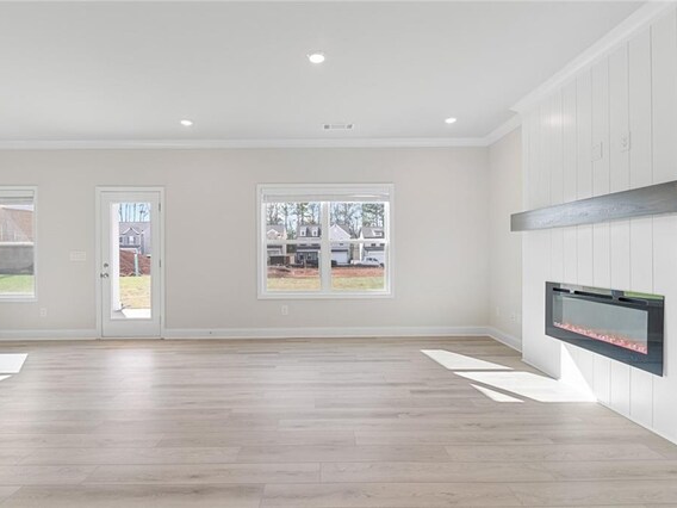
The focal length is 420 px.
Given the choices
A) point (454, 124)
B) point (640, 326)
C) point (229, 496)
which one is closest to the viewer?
point (229, 496)

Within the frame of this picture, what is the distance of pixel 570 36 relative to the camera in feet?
9.91

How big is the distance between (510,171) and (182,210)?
4.28 meters

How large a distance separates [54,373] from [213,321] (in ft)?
6.53

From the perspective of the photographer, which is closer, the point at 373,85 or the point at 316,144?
the point at 373,85

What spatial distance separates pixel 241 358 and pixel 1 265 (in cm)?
384

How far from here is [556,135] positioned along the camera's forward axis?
3853 millimetres

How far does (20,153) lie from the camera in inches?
218

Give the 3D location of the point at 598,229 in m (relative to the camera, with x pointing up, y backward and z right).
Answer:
(0.19, -3.27, 1.99)

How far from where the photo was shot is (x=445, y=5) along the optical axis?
2.58m

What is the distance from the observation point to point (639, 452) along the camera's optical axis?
8.27 feet

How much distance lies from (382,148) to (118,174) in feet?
11.9

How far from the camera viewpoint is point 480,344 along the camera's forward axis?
5301 millimetres

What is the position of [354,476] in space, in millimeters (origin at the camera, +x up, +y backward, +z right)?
(-1185, -2225, 84)

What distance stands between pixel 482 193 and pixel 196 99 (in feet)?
12.7

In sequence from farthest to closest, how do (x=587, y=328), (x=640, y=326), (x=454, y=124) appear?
(x=454, y=124) → (x=587, y=328) → (x=640, y=326)

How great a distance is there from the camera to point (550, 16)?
2.74 metres

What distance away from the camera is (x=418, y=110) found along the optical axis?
452cm

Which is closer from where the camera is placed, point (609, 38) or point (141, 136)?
point (609, 38)

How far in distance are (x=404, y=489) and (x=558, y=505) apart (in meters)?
0.72

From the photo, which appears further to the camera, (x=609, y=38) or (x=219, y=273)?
(x=219, y=273)

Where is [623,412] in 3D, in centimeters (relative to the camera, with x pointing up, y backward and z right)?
(-113, -305, 204)

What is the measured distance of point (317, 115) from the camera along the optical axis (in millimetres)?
4596
